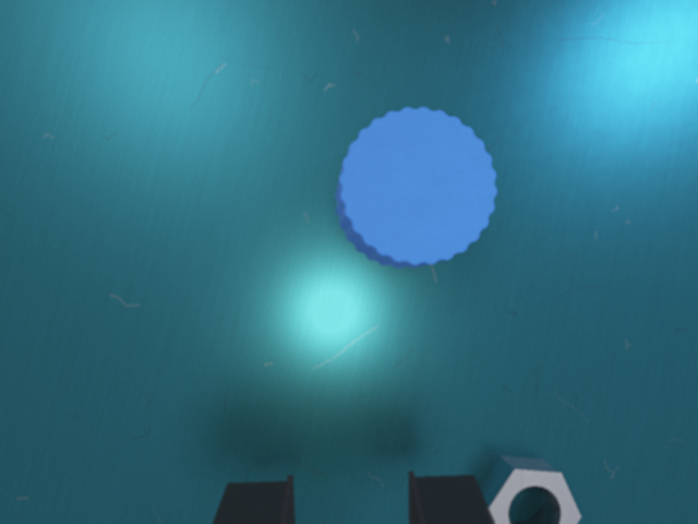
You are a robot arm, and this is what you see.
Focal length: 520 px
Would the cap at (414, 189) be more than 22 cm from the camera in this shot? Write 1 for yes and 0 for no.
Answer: 0
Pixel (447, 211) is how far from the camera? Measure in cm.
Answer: About 9.3 cm.
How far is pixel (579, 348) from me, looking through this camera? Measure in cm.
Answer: About 11.2 cm.
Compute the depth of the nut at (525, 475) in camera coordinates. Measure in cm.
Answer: About 10.1 cm.
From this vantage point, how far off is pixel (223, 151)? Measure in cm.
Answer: About 10.8 cm.
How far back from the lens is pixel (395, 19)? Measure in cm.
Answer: About 11.2 cm.
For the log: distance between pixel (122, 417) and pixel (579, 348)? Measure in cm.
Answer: About 9.5 cm.
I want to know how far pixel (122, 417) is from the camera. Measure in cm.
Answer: About 10.4 cm.
